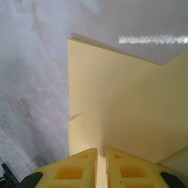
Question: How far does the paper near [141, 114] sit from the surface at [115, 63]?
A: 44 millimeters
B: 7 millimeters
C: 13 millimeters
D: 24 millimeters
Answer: D

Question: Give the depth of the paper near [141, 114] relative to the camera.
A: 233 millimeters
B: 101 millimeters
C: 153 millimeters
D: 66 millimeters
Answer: D

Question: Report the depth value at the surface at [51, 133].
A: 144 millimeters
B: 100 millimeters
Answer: A

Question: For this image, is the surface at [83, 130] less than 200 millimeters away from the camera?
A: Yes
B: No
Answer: A

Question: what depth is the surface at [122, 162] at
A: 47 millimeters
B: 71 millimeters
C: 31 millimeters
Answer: B

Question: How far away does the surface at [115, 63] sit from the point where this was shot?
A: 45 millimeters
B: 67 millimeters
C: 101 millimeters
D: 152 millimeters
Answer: B

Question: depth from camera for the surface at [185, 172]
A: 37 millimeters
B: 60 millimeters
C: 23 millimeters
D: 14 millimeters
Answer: B

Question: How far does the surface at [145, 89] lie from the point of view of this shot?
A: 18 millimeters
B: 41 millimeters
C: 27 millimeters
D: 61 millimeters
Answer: D

